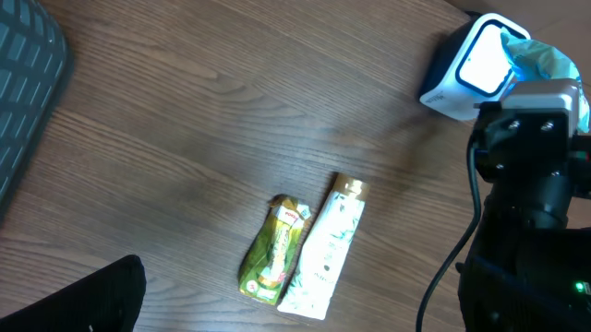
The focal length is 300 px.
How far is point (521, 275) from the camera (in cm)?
21.7
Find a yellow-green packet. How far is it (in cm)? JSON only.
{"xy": [268, 261], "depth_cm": 37.8}
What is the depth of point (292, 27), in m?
0.42
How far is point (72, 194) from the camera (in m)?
0.38
